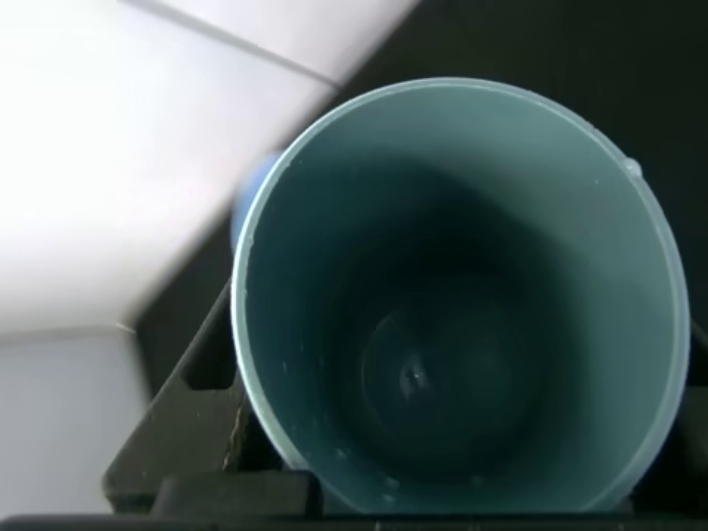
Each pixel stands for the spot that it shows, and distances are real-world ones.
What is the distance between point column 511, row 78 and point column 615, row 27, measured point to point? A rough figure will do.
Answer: Roughly 6 cm in a straight line.
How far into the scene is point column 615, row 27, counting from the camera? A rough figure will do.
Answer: Looks like 24 cm.
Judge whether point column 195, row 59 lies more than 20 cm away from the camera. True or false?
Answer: True.
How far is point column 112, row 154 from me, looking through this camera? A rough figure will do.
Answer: That's 38 cm.
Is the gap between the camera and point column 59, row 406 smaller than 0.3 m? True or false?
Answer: False.
